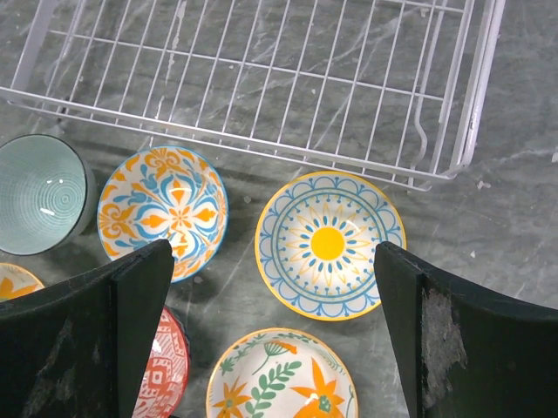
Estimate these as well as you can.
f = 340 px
Query: How far is the yellow sun-patterned bowl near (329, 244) beyond where the jaws currently end, along the gripper axis in millimetres?
Result: approx. 96 mm
Query: To grab the yellow sun-patterned bowl, do I steer left or right?
Result: right
